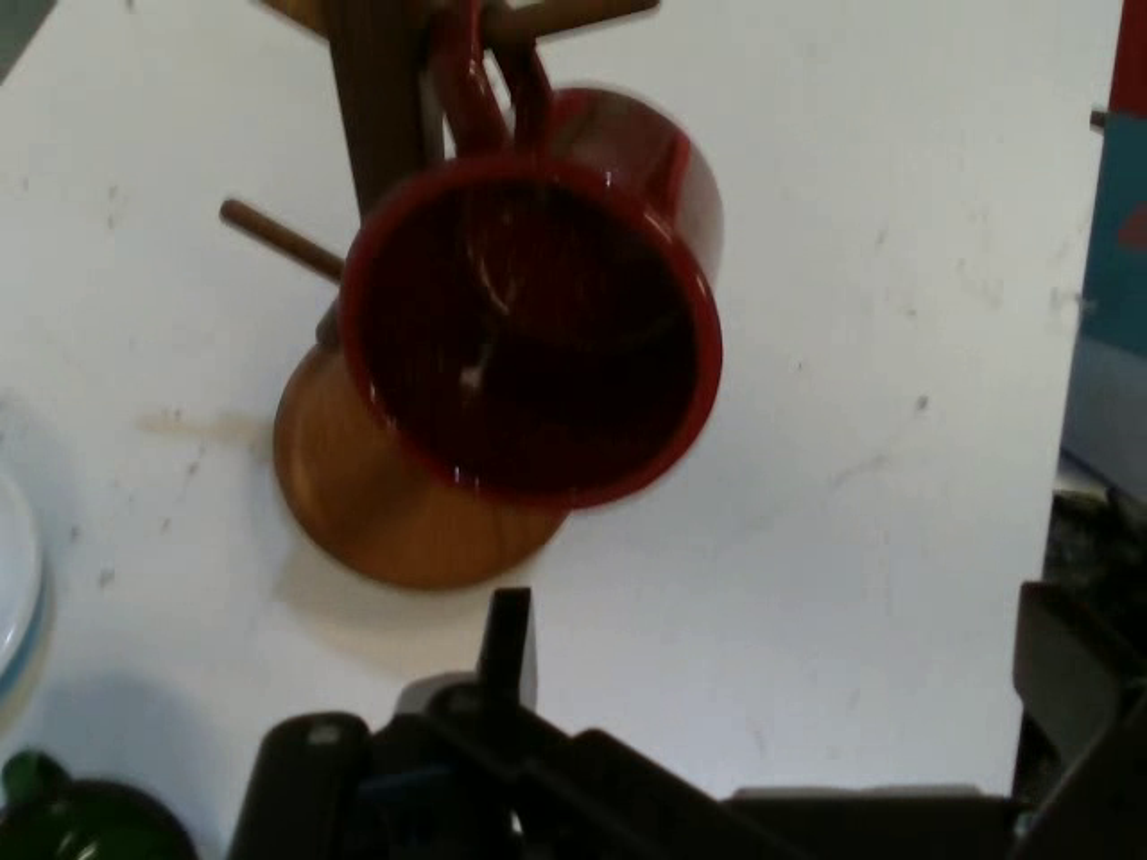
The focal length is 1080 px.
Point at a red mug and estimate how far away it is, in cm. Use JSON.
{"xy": [531, 326], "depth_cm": 35.2}
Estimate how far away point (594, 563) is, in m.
0.51
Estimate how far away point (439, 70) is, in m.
0.26
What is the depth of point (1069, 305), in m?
0.58
